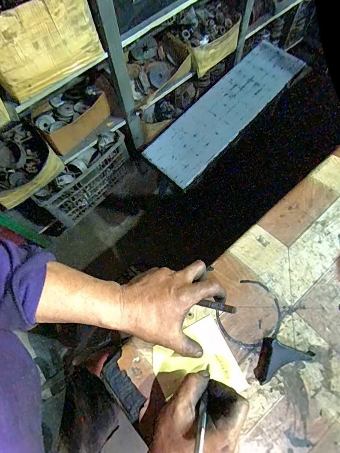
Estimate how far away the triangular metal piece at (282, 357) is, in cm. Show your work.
Endpoints: (262, 341), (313, 359)
True span: about 7.1 cm
Span in the image = sqrt((313 - 262)^2 + (359 - 341)^2) = 54 px
Focal length: about 260 px
Distance = focal length * true span / span in the image = 260 * 7.1 / 54 = 34.2 cm
